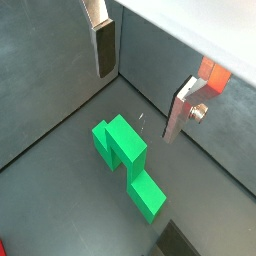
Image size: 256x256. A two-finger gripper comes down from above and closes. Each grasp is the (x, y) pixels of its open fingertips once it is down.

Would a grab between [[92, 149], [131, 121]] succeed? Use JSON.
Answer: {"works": true}

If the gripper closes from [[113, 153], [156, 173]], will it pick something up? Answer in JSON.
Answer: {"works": false, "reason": "finger_hits_object"}

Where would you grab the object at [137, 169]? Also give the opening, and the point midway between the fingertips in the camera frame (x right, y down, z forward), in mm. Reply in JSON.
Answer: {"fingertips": [[101, 161], [139, 132]], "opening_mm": 73, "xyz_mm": [-5, 21, 254]}

